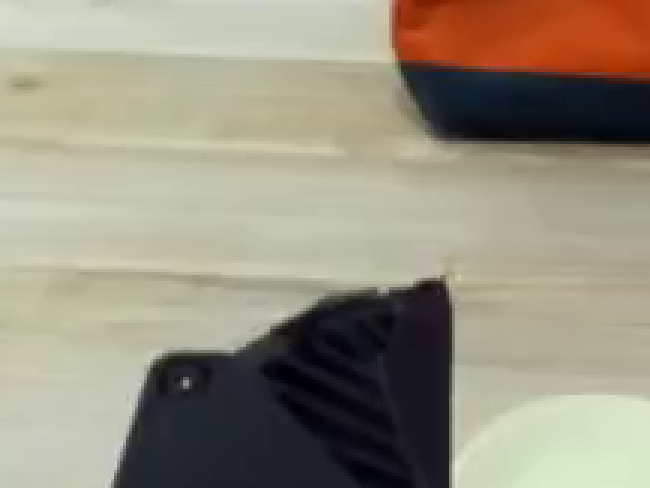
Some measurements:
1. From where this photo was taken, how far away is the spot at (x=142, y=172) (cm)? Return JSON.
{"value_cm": 52.4}
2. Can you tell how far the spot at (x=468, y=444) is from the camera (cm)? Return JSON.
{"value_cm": 38.2}
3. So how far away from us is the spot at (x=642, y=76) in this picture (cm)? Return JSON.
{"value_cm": 49.8}
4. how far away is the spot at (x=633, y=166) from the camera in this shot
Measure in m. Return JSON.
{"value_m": 0.507}
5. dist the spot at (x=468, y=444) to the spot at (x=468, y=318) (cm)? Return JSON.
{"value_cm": 6.6}
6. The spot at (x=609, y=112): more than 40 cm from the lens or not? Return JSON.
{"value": true}
